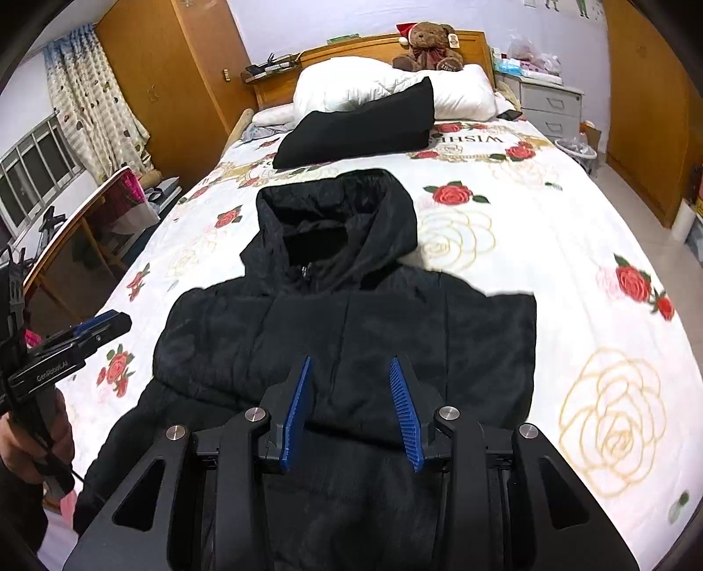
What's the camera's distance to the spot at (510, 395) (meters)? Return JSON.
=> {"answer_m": 0.190}
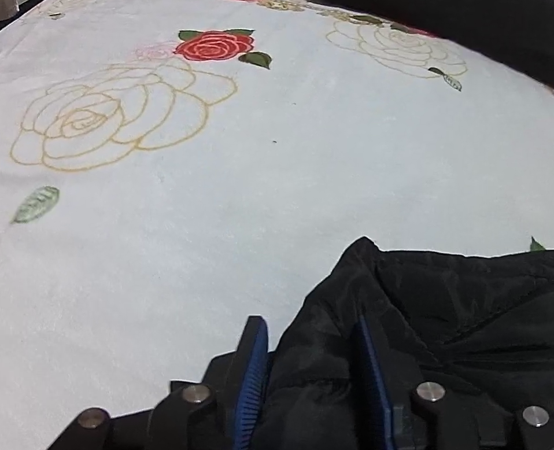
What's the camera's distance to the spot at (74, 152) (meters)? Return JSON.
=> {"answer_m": 0.223}
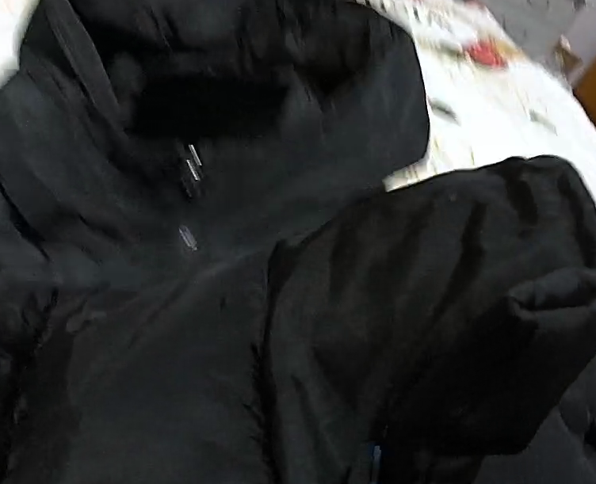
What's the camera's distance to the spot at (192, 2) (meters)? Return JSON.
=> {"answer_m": 0.333}
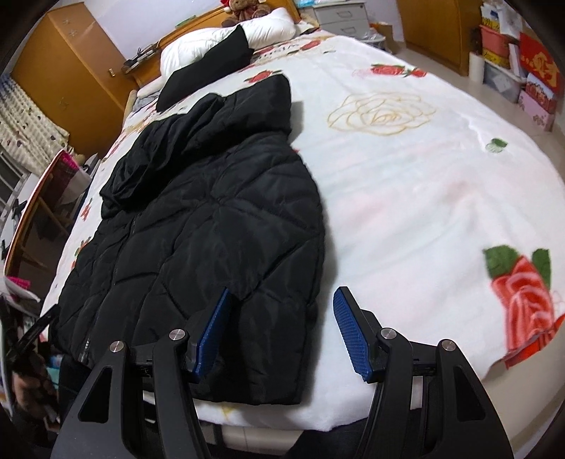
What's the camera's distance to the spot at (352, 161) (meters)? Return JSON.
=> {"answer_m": 0.218}
